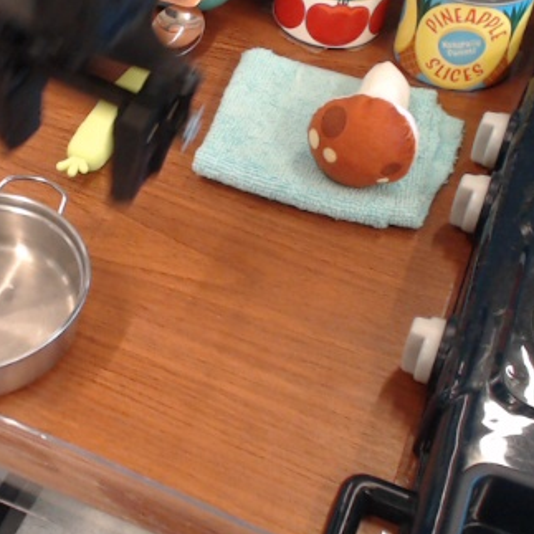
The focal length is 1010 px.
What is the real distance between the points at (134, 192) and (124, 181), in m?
0.007
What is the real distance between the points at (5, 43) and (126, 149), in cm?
6.3
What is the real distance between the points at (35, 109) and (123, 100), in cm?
6.1
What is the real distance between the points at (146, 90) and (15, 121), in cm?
7.2
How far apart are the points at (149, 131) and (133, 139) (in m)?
0.009
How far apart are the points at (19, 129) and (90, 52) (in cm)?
7.1
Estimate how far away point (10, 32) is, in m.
0.39
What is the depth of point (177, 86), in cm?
35.8
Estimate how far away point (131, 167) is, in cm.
38.0
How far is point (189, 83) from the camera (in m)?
0.35
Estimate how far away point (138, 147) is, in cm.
37.1
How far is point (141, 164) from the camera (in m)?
0.38
